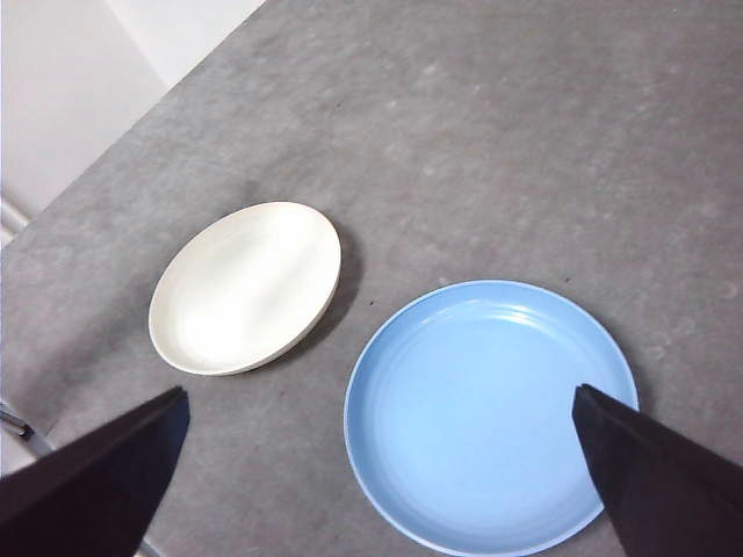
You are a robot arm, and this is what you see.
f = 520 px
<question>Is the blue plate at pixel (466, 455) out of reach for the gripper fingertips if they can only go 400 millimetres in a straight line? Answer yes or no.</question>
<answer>No.</answer>
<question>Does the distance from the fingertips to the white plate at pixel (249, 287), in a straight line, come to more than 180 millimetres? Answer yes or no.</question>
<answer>Yes.</answer>
